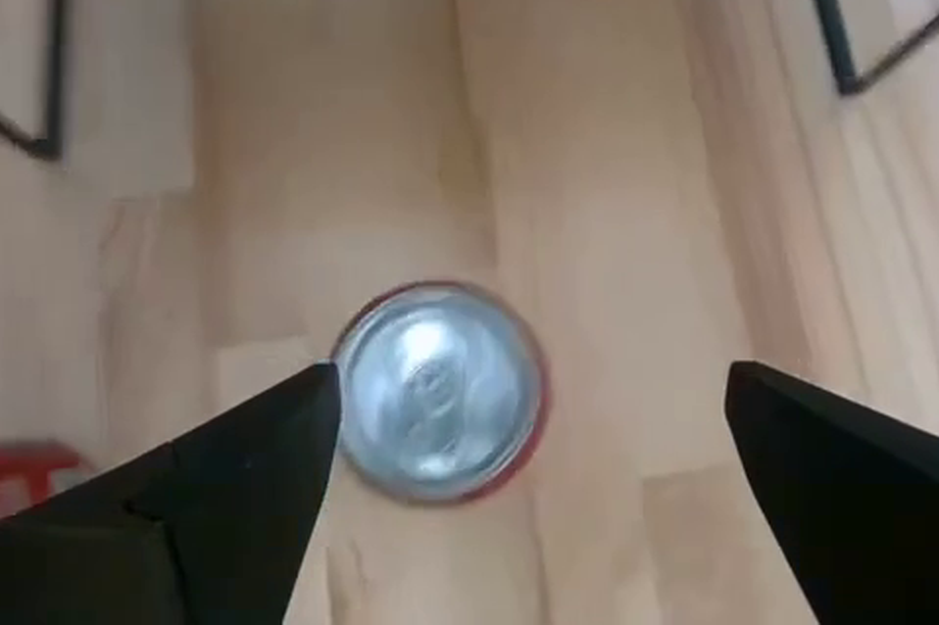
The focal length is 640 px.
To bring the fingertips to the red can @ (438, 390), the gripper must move 2.9 cm to the left, 9.3 cm down and 15.3 cm forward.
